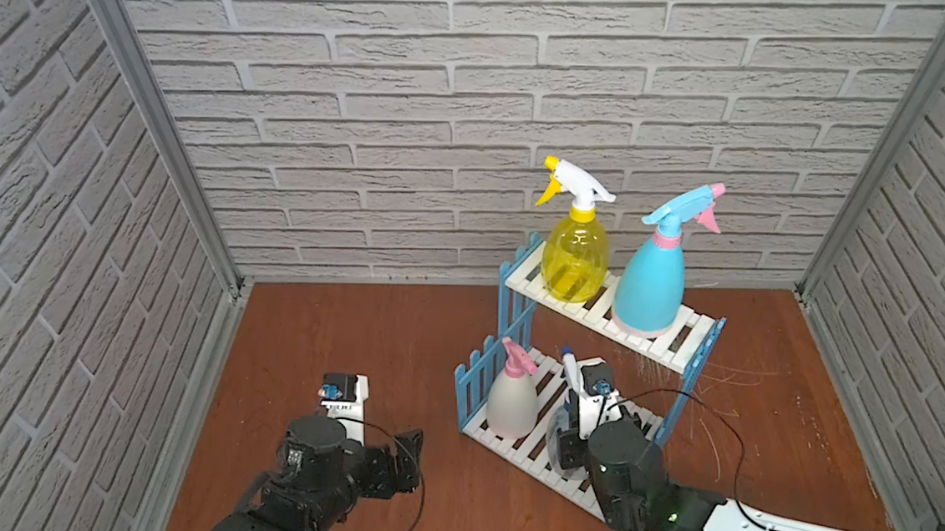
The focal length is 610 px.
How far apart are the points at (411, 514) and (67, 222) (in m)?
0.61
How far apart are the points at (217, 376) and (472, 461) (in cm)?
50.5
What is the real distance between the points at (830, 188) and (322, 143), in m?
0.90
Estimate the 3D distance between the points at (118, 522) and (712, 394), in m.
0.98
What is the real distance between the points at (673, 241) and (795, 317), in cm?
63.7
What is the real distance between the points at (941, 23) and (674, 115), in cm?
37.7
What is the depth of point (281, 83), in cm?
94.5
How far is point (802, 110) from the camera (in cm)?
97.7
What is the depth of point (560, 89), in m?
0.95
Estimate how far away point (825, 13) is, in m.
0.86
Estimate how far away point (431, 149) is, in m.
1.03
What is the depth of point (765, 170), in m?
1.07
